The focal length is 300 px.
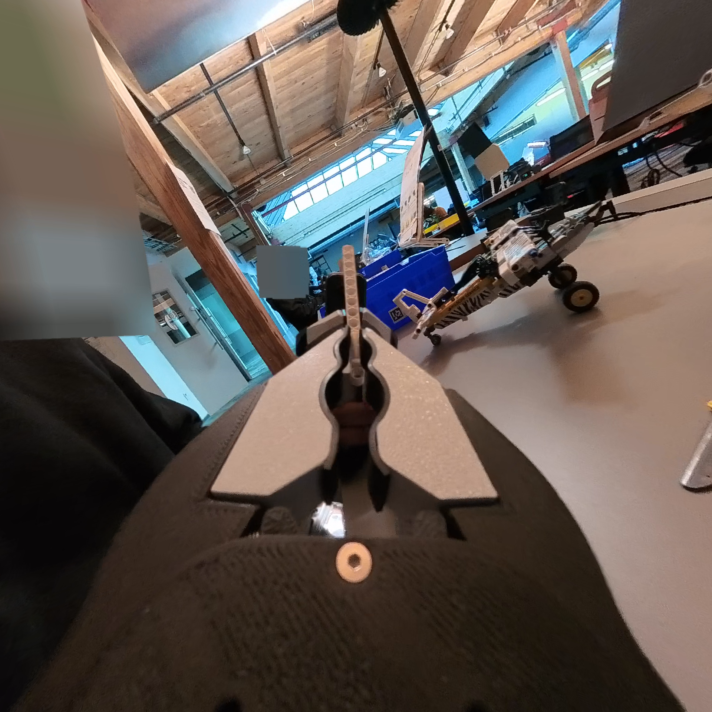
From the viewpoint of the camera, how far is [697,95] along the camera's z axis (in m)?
0.313

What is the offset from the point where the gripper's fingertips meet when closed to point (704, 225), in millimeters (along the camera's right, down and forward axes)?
(395, -134, 186)

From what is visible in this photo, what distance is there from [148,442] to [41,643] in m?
0.155

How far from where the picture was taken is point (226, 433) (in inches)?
3.07

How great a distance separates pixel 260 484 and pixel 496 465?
0.178 feet

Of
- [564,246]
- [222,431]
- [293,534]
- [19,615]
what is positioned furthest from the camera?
[564,246]

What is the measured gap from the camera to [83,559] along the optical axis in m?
0.203

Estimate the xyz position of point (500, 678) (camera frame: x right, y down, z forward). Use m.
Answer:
(0.019, 0.042, 0.039)

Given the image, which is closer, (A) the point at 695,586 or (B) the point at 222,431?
(B) the point at 222,431

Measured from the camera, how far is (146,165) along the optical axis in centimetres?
172.0

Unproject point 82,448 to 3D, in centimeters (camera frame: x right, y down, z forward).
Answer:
(-21.8, 7.3, 23.8)

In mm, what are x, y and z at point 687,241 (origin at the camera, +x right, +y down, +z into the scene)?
(361, -124, 326)

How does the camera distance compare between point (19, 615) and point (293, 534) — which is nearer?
point (293, 534)

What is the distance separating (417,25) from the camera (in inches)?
168.78

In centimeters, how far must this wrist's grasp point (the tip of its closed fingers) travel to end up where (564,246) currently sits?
28.7

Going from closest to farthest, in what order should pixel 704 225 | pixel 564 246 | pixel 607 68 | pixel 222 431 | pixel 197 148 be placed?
pixel 222 431 < pixel 564 246 < pixel 704 225 < pixel 197 148 < pixel 607 68

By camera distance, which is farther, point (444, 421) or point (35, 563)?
point (35, 563)

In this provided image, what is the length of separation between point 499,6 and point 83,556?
7.412 meters

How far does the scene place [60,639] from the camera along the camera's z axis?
169mm

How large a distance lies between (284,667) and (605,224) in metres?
0.726

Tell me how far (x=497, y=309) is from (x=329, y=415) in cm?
41.9

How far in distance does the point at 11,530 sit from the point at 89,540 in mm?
47

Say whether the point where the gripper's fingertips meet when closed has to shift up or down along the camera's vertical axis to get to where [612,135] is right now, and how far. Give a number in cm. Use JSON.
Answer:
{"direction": "up", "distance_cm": 120.9}

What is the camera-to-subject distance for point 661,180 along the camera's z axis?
189.0cm

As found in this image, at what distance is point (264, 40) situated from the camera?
302.7 centimetres

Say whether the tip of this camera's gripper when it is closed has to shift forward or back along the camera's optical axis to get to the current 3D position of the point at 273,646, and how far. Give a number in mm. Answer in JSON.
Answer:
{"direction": "back", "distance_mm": 111}

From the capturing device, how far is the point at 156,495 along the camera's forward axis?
64 millimetres
